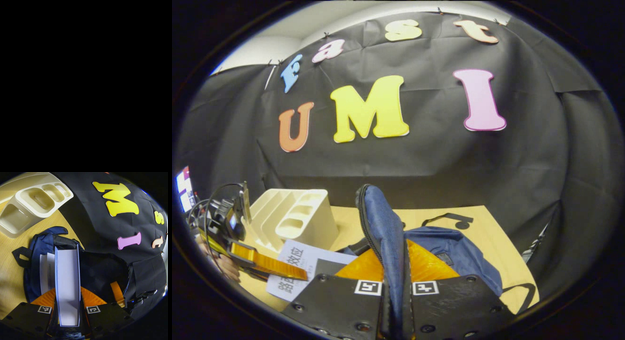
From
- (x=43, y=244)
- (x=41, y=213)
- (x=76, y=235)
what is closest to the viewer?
(x=41, y=213)

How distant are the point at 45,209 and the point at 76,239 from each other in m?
0.489

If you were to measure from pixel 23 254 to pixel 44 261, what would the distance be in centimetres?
7.0

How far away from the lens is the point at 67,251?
4.86 inches

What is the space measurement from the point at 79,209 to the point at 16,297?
578 millimetres

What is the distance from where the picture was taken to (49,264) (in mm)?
199

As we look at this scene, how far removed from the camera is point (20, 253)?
0.145 m

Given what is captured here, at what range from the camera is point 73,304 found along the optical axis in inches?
3.77

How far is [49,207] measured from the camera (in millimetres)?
130

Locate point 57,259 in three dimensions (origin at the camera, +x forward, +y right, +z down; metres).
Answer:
(0.117, -0.044, 0.006)

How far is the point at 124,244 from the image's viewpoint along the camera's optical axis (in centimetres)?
60.9

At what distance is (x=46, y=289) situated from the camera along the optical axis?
6.91 inches

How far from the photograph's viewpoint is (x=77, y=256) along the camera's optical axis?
0.124 meters

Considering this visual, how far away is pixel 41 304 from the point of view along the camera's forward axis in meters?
0.066

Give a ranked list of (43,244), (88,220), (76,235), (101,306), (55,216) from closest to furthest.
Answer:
(101,306) < (43,244) < (55,216) < (88,220) < (76,235)

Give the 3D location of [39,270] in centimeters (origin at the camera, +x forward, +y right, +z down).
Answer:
(19.3, -13.4, 5.3)

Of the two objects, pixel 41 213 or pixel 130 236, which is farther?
pixel 130 236

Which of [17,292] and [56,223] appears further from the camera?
[56,223]

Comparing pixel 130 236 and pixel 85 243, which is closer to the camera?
pixel 130 236

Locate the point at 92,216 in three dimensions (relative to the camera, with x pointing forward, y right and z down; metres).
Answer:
(0.437, 0.067, -0.302)

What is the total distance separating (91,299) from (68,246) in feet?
0.825

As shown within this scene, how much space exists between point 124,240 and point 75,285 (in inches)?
25.54

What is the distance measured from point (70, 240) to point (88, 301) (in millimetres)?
274
